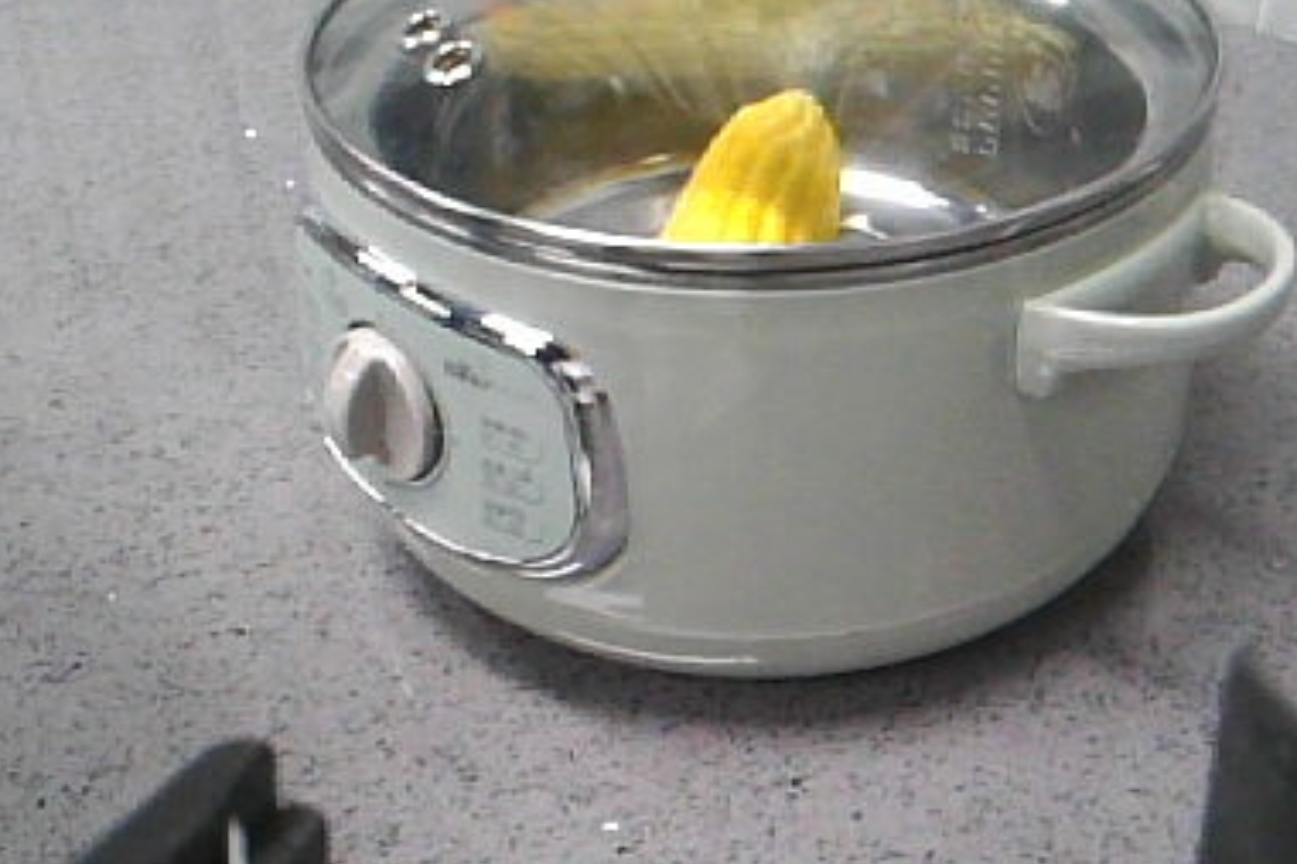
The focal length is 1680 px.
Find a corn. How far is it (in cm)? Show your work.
Location: (766, 179)
Edge pixels: (697, 165), (837, 165)
Apparent size = 837 - 697 = 140 px
Actual size ≈ 4.1 cm
Distance from the camera = focal length × actual size / apparent size = 1680 × 4.1 / 140 = 49.2 cm
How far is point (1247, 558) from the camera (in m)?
0.481
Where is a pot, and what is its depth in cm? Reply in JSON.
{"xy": [841, 452], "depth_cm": 37.4}
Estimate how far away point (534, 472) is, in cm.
38.1
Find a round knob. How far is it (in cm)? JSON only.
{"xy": [377, 411], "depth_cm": 40.5}
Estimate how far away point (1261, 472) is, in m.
0.512
